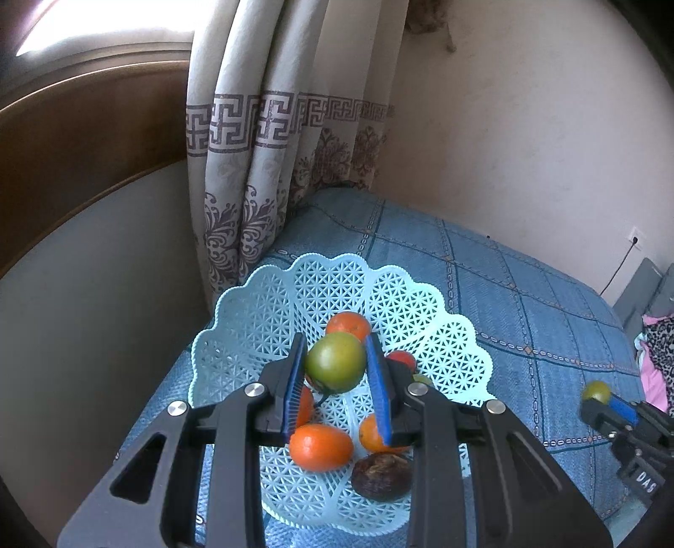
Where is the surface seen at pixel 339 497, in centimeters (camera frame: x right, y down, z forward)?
(0.3, 13.4, 11.6)

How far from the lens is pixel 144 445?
0.147 feet

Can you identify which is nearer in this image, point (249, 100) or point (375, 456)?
point (375, 456)

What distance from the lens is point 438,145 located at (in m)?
0.92

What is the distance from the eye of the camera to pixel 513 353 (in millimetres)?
258

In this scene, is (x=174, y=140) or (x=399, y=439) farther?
(x=174, y=140)

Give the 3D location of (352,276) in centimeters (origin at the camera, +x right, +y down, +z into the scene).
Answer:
(1.6, 0.0, 24.1)

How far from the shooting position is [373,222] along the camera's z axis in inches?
15.99

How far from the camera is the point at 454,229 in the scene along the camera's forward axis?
18.59 inches

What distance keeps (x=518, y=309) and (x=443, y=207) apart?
853 mm

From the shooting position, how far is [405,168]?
1019mm

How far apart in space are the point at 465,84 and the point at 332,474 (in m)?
1.19

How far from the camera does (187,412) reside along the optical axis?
0.06 metres

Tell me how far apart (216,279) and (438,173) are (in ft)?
3.35

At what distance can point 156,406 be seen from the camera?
146 mm

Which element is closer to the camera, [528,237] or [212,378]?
[212,378]

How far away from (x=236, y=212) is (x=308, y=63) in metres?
0.15

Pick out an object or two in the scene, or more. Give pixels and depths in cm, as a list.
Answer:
- orange fruit (320, 447): 13.1 cm
- pale lattice basket (270, 312): 21.0 cm
- dark brown fruit (381, 476): 11.7 cm
